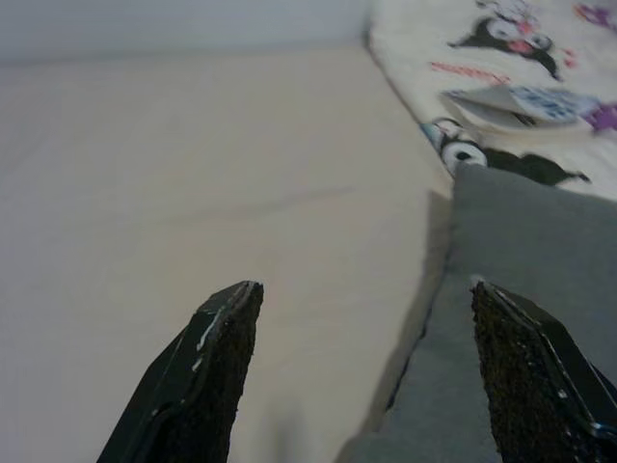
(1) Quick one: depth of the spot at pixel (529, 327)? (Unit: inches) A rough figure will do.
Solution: 3 inches
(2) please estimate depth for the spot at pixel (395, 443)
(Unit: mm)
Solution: 282 millimeters
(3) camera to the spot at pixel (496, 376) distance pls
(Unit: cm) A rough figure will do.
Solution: 9 centimeters
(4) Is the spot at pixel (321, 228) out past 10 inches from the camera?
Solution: Yes
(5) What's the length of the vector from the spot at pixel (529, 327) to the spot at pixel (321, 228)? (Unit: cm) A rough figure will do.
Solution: 41 centimeters
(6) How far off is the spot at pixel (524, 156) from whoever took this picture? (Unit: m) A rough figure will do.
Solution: 0.55 meters
